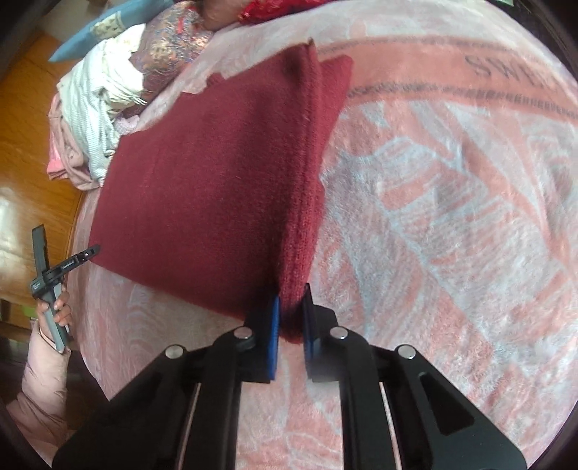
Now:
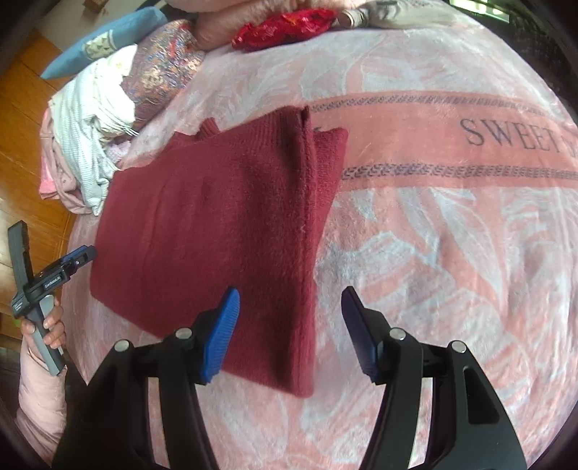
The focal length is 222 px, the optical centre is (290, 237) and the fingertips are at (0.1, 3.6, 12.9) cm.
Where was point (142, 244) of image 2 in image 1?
[140, 188]
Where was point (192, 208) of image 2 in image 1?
[193, 139]
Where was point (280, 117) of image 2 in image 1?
[285, 53]
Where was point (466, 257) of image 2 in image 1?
[495, 165]
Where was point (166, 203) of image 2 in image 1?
[168, 145]
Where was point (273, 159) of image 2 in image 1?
[277, 82]
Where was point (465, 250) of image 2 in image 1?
[491, 158]
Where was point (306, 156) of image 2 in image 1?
[311, 71]
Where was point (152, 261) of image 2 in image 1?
[149, 203]
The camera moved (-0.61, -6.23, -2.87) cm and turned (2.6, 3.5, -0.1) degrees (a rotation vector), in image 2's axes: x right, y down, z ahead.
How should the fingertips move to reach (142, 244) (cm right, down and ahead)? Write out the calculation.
Match in image 1: (140, 188)
Lens distortion: too large to triangulate
Depth by eye ≈ 26.8 cm
Right of the camera ≈ -21.2 cm
Down from the camera ≈ 1.0 cm
From the fingertips = (right, down, depth) − fingertips = (-21.2, 1.0, 26.8) − (0.1, 3.6, 12.9) = (-21.3, -2.6, 13.9) cm
Is that point where the fingertips would close? no
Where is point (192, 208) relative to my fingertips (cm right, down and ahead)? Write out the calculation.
Match in image 1: (193, 139)
Lens distortion: too large to triangulate
Depth by eye ≈ 23.8 cm
Right of the camera ≈ -11.3 cm
Down from the camera ≈ -3.4 cm
From the fingertips = (right, down, depth) − fingertips = (-11.3, -3.4, 23.8) − (0.1, 3.6, 12.9) = (-11.4, -7.0, 10.9) cm
Is that point where the fingertips would close? no
